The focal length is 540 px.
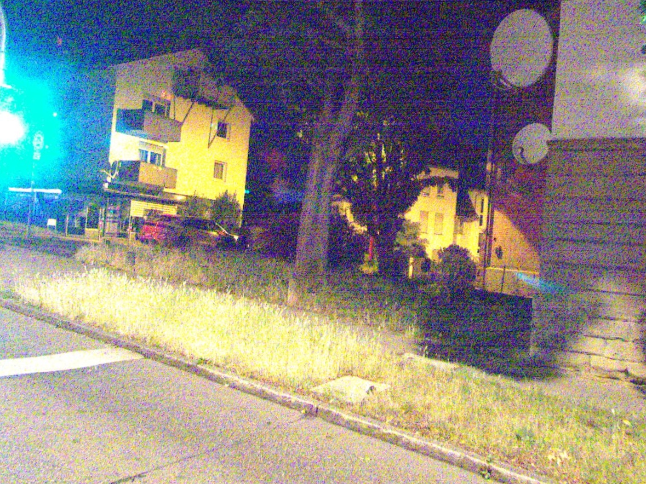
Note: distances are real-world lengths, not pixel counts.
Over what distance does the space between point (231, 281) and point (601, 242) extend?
7.42 meters

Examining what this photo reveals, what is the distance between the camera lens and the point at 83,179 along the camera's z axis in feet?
102

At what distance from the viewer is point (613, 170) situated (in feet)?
22.1

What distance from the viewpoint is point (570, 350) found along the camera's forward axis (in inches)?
270

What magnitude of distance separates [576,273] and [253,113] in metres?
34.0

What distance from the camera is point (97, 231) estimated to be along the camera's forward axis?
31.4m

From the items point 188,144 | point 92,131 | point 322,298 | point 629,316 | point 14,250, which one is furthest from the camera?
point 188,144

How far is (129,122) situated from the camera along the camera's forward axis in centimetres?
3012

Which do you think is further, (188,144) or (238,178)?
(238,178)

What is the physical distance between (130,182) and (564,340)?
92.2ft

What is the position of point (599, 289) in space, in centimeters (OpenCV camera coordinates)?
(355, 60, 679)

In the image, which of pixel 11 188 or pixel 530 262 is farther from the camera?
pixel 11 188

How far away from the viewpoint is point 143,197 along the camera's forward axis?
31.8 m

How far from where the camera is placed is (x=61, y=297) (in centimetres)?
751

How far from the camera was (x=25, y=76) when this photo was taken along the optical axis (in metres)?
36.5

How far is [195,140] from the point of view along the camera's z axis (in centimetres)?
3464

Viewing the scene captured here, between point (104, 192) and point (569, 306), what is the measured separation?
27.0m

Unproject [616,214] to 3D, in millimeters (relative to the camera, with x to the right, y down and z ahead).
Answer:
(3737, -337, 6690)

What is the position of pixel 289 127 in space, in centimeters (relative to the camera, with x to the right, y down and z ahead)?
(-139, -462, 2269)

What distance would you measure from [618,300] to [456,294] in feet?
23.8

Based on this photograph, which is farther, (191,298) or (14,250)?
(14,250)

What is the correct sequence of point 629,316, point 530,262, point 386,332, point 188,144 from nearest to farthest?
point 629,316 < point 386,332 < point 530,262 < point 188,144

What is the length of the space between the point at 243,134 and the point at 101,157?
10710mm
